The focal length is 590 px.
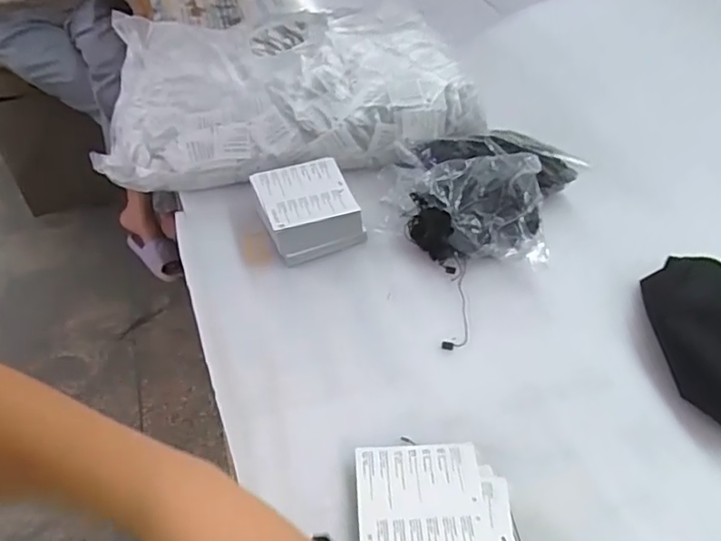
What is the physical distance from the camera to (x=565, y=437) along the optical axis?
1.568ft

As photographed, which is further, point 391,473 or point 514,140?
point 514,140

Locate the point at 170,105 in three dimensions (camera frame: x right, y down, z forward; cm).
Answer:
(-22.3, -19.4, 69.8)

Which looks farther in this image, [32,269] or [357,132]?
[32,269]

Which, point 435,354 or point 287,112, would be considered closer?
point 435,354

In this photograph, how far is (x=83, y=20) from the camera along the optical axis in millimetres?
1415

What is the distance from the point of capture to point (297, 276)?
1.957 feet

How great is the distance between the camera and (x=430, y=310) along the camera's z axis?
22.11 inches

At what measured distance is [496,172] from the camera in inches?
22.77

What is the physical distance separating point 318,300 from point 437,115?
26.7 cm

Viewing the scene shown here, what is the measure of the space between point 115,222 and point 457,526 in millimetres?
1488

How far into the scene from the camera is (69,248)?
175.5cm

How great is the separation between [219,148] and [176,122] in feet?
0.213

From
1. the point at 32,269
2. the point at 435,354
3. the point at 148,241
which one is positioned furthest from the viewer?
the point at 32,269

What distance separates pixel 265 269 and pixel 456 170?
0.217 meters

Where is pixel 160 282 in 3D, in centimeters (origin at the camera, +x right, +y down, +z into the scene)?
(-52.6, 3.2, 155.4)

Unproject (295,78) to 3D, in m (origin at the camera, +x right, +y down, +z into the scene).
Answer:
(-0.076, -0.223, 0.690)

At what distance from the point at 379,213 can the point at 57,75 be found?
1.179 metres

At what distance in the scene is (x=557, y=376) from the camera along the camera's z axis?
0.517 m

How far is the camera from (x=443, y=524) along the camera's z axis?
0.412m

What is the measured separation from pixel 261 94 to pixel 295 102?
3.9 cm

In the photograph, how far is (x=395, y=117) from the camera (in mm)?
672

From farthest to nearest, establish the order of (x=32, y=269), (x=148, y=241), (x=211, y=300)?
(x=32, y=269) → (x=148, y=241) → (x=211, y=300)
